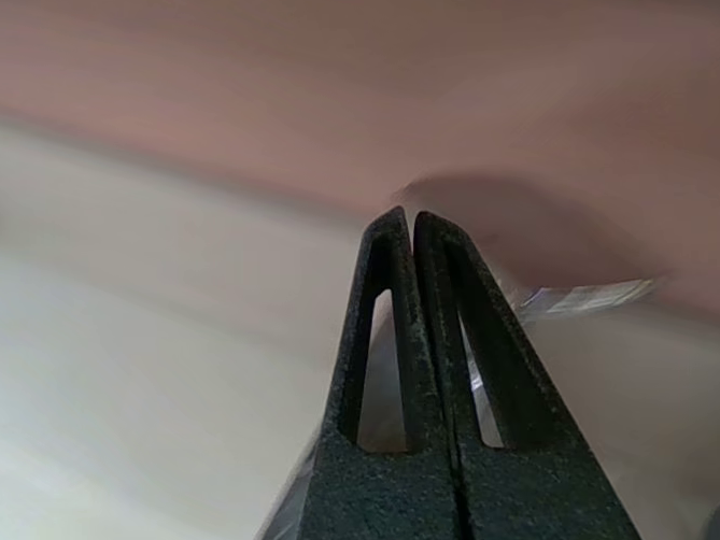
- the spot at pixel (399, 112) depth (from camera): 26.1 cm
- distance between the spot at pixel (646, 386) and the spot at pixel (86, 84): 28.0 cm
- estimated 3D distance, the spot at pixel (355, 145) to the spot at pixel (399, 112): 2.7 cm
